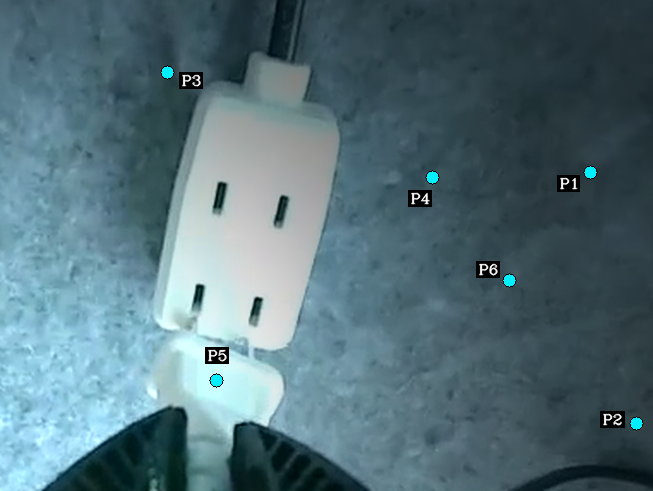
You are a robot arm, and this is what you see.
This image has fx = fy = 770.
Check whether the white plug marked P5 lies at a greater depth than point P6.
no
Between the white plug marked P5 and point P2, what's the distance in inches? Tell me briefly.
~4.6 in
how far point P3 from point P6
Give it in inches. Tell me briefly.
About 3.4 in, straight-line.
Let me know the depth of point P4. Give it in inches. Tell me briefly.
Somewhere near 6.6 in.
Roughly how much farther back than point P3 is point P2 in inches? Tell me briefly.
Roughly 1.6 in.
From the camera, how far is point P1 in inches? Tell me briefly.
Depth: 6.7 in.
